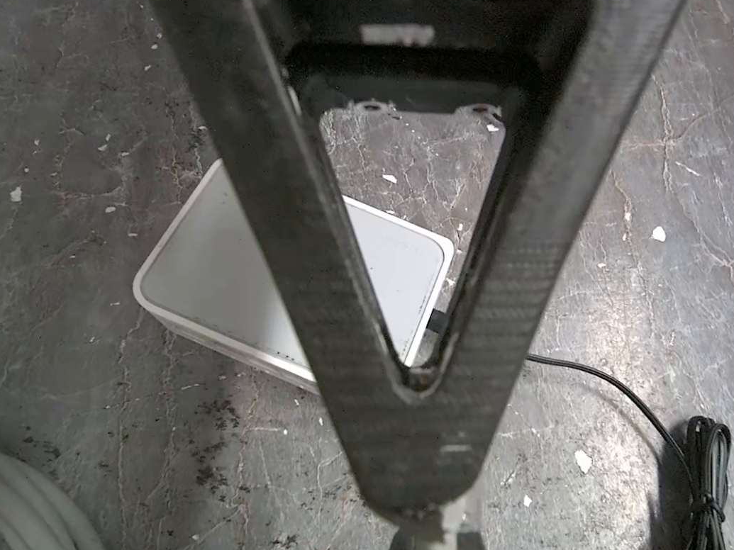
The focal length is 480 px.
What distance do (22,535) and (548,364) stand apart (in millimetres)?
191

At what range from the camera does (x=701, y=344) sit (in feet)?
0.636

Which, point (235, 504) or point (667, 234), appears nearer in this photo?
point (235, 504)

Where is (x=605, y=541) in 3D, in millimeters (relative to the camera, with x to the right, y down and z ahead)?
(90, 93, 164)

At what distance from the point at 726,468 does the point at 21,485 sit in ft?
0.820

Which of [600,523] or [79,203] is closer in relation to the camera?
[600,523]

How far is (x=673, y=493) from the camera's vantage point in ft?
0.556

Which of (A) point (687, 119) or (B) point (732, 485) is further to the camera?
(A) point (687, 119)

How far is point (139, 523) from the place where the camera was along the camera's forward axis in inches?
6.82

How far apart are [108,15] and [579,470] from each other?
1.000 feet

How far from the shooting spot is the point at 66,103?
9.78 inches

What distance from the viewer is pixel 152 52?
0.262 m

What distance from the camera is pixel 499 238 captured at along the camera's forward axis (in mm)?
58

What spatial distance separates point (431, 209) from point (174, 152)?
12.1cm

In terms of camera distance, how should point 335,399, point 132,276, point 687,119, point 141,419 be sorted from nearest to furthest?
1. point 335,399
2. point 141,419
3. point 132,276
4. point 687,119

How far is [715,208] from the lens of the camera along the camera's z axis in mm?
222

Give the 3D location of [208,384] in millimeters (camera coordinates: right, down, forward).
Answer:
(-59, 39, 192)

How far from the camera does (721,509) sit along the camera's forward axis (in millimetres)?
152

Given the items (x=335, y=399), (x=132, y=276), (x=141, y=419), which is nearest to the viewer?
(x=335, y=399)

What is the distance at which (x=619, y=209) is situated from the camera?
223mm

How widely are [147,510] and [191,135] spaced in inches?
5.98

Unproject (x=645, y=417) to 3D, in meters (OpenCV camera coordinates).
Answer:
(0.116, 0.055, 0.181)

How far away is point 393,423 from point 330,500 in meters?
0.127
